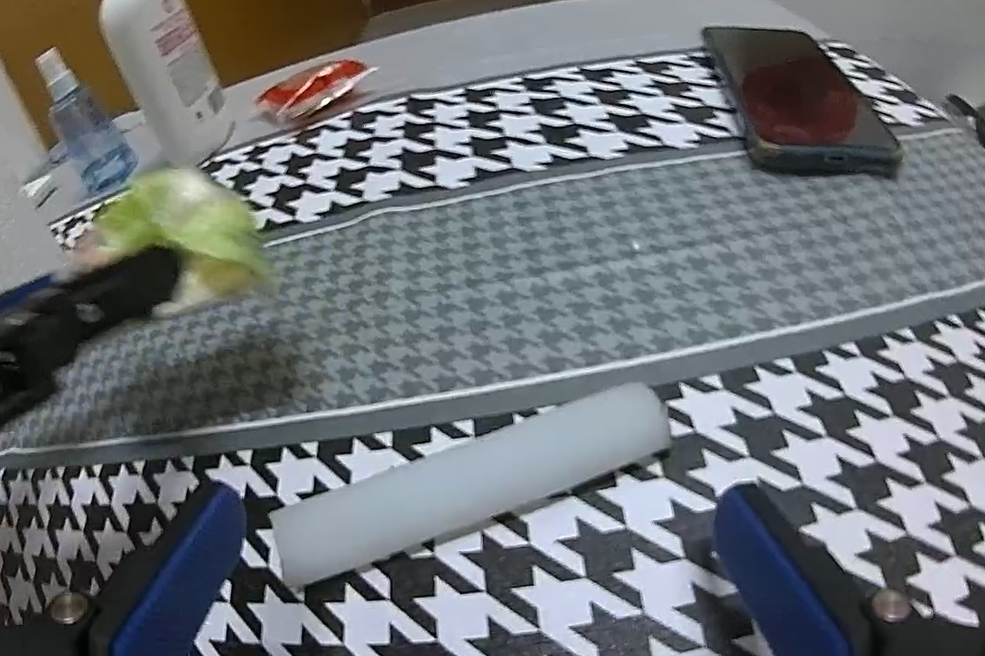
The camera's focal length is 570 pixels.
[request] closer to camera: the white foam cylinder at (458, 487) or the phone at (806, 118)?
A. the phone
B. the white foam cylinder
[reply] B
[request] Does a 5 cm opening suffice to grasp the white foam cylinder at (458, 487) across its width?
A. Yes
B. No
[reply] A
